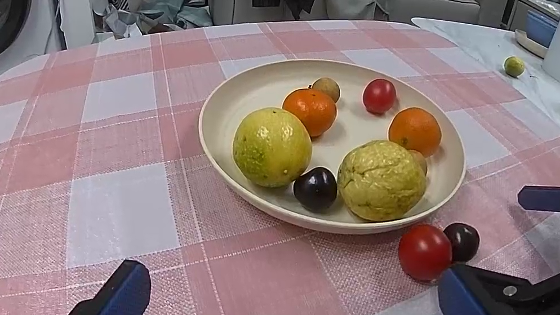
1. To shove the red fruit at 423,251 toward the middle of the image, which side of it do you press on, right or left?
(A) right (B) left
(A) right
2. In pixel coordinates where y counts downward from the top row, which of the red fruit at 423,251 or the yellow-green fruit at 273,147 has the smaller y value?
(A) the red fruit (B) the yellow-green fruit
(B) the yellow-green fruit
3. If the robot shifts sideways to the camera's right, does it go toward or away from the red fruit at 423,251?
(A) away from (B) toward
(B) toward
